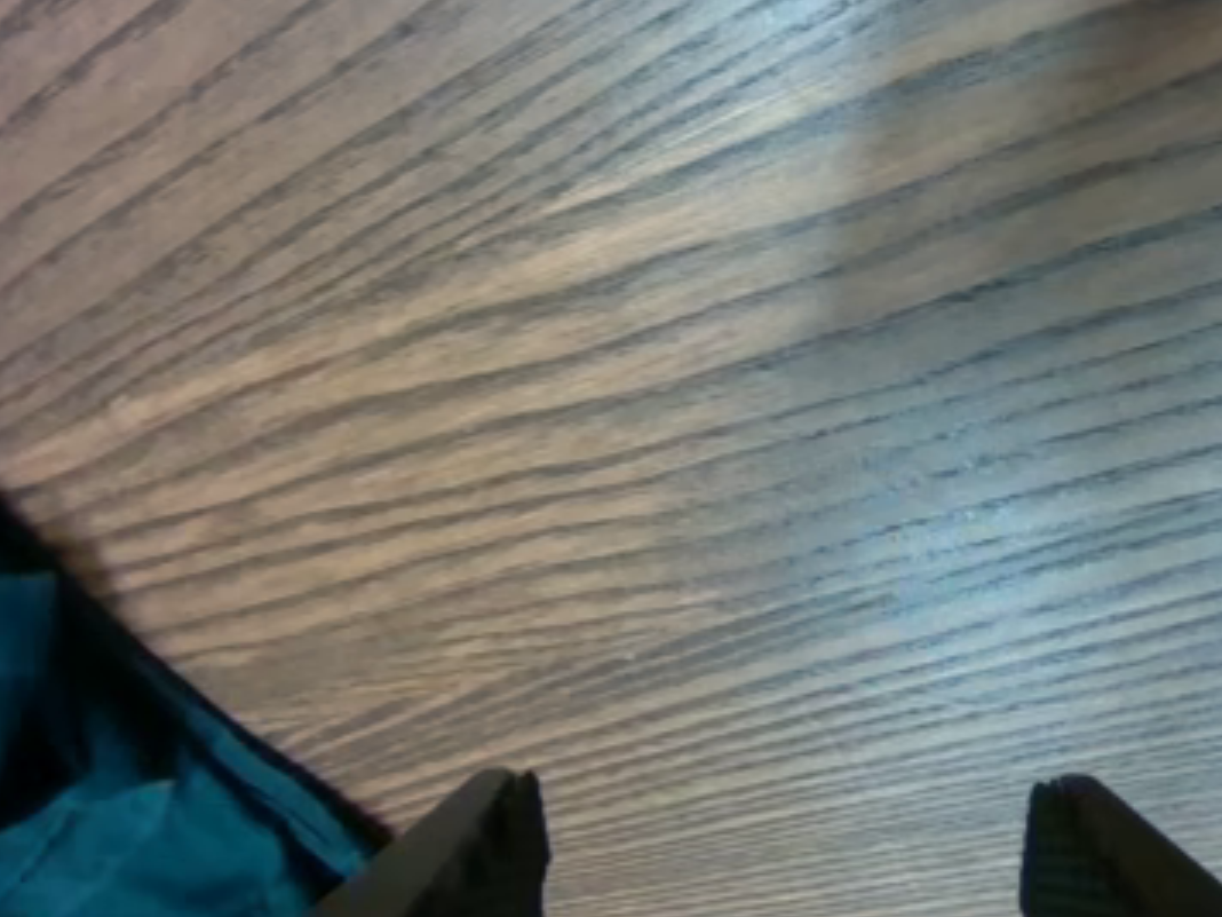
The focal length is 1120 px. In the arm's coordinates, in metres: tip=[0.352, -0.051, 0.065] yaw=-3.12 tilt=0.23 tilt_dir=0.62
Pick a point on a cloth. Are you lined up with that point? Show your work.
Cloth: pixel (8, 846)
Going straight down, the gripper lands at: (882, 405)
Error right in the image: about -0.191 m
Error up in the image: about -0.135 m
Image right, in the arm's axes = (cos(yaw), sin(yaw)) = (cos(-3.12), sin(-3.12)) = (-1.000, -0.022)
Image up, in the arm's axes = (-sin(yaw), cos(yaw)) = (0.022, -1.000)
Move = error right * image right + error up * image up = -0.191 * (-1.000, -0.022) + (-0.135) * (0.022, -1.000) = (0.188, 0.139) m
New position = tip + move = (0.352, -0.051) + (0.188, 0.139) = (0.540, 0.088) m
Distance to move = sqrt(0.188^2 + 0.139^2) = 0.234 m
Lined up (within 0.02 m)? 0.234 >= 0.02, so no
